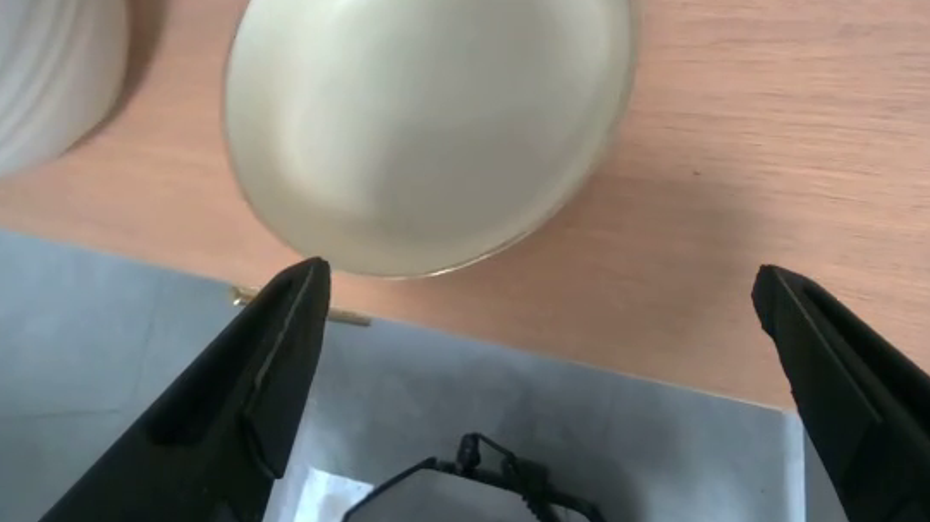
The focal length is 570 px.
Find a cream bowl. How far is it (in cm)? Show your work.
Location: (425, 112)
Edges: (226, 131), (611, 131)
Size in pixels = 611 - 226 = 385 px
Physical size: about 14.1 cm
Depth = focal length * physical size / size in pixels = 570 * 14.1 / 385 = 20.9 cm
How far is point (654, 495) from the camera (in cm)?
88.2
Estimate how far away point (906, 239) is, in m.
0.164
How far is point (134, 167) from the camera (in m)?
0.249
